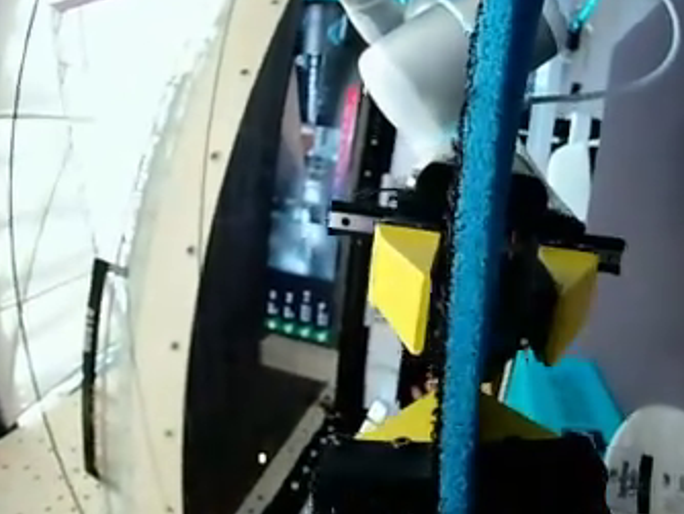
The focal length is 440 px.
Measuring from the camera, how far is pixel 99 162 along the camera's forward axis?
448.5 cm

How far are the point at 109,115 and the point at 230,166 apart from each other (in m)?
1.923

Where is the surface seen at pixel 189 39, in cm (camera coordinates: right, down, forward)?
(-210.0, -262.1, 479.4)

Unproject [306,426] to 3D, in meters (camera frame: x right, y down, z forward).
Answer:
(-0.727, 2.849, 6.987)

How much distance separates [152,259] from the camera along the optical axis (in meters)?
5.271

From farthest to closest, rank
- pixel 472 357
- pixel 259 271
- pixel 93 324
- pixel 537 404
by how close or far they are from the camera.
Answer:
1. pixel 259 271
2. pixel 93 324
3. pixel 537 404
4. pixel 472 357

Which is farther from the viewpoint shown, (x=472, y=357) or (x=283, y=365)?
(x=283, y=365)

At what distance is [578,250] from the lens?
0.161 metres

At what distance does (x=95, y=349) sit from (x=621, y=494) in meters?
5.709

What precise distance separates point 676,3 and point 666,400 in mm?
562

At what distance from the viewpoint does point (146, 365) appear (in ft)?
17.278

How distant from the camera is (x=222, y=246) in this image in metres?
5.936

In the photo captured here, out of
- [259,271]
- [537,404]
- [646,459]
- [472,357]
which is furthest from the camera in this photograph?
[259,271]

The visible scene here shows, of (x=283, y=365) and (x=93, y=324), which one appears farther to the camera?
(x=283, y=365)

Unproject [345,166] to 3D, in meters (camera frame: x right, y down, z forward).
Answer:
(0.021, -1.241, 5.964)

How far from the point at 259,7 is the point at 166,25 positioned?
1.587 m

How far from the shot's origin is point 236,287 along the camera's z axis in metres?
6.237

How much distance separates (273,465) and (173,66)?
6131 mm

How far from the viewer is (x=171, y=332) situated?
552.2 cm

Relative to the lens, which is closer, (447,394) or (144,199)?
(447,394)

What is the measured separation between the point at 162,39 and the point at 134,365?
12.986 feet

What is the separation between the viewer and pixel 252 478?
660.9cm

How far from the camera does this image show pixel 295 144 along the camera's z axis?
6.093 meters
